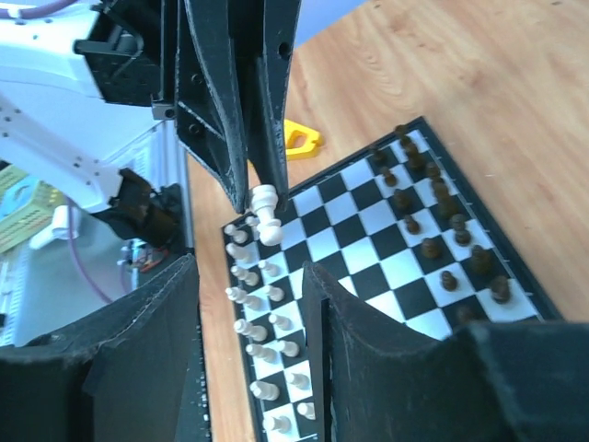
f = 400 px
Q1. I'd like the distance from the camera to the spot at pixel (x=251, y=53). Answer in a sentence.
A1. Its depth is about 20.6 centimetres.

Q2. farther from camera: the spot at pixel (x=332, y=298) or the spot at pixel (x=296, y=84)? Answer in a sentence.
A2. The spot at pixel (x=296, y=84) is more distant.

Q3. Could you figure out which of the spot at pixel (x=34, y=125) and the spot at pixel (x=51, y=66) is farther away? Answer in a sentence.
A3. The spot at pixel (x=34, y=125) is the more distant one.

Q4. Does the spot at pixel (x=179, y=188) appear closer to the camera than the spot at pixel (x=156, y=394) in this picture?
A4. No.

